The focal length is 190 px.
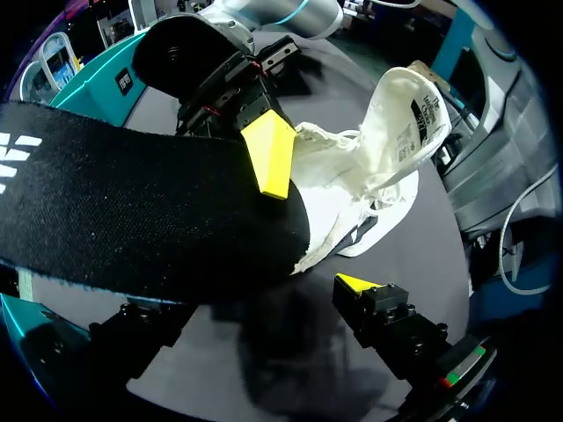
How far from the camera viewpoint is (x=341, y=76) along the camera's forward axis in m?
0.358

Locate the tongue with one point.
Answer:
(416,103)

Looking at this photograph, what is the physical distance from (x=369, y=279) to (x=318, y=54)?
595mm

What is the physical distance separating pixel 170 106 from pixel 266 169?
1.085ft

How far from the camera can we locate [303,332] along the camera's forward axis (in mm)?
163

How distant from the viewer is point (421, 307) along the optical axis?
0.567 feet

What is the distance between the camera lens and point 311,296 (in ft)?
0.586

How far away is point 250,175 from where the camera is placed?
0.274ft

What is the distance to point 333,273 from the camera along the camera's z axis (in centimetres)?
18.9

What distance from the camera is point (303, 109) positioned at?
0.931 ft

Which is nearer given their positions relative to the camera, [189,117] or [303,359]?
[189,117]

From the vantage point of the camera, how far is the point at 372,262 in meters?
0.196

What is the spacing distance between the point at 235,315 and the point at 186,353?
0.260ft

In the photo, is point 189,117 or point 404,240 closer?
point 189,117

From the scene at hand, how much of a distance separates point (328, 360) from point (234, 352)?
10.3cm

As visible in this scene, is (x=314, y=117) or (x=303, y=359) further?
(x=314, y=117)

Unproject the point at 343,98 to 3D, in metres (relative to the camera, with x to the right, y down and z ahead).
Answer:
(0.138, -0.228, 0.312)

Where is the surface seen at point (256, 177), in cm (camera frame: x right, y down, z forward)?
(-0.9, -1.6, 8.6)
